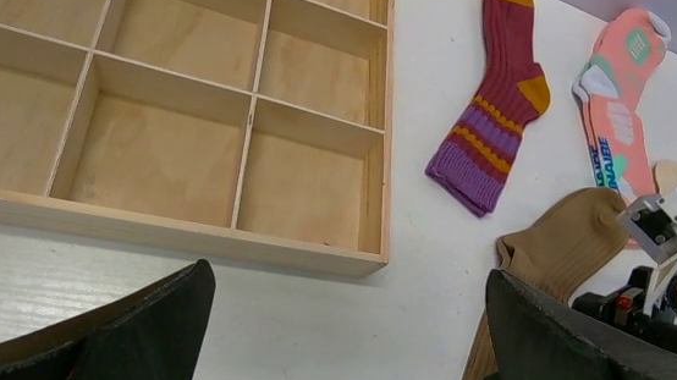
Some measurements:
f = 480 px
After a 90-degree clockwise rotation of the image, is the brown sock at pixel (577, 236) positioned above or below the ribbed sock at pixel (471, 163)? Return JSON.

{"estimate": "below"}

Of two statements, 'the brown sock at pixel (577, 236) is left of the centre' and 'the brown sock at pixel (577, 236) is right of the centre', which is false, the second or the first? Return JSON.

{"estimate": "the first"}

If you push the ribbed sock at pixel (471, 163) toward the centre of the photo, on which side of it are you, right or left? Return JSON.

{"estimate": "right"}

